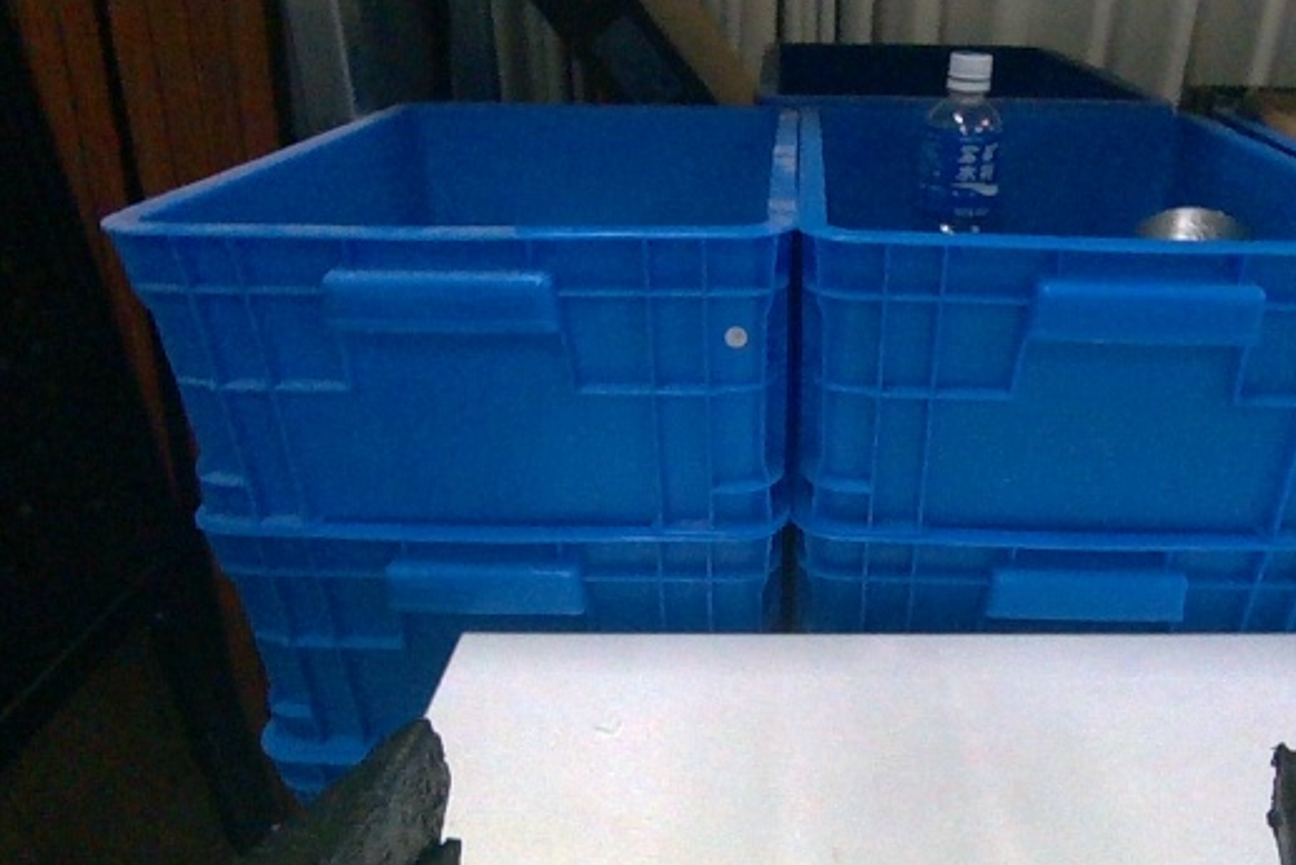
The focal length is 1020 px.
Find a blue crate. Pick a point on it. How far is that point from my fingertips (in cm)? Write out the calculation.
Where the fingertips would meet: pixel (872, 758), depth ≈ 10.0 cm
Blue crate: pixel (437, 312), depth ≈ 44.7 cm
Ahead = object depth - fingertip depth = 44.7 - 10.0 = 34.7 cm
Right of the fingertips ≈ -16.2 cm
Down from the fingertips ≈ -11.9 cm
Distance = sqrt(ahead^2 + right^2 + down^2) = sqrt(34.7^2 + (-16.2)^2 + (-11.9)^2) = 40.1 cm
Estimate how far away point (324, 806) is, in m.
0.084
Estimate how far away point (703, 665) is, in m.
0.516
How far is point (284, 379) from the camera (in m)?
0.480
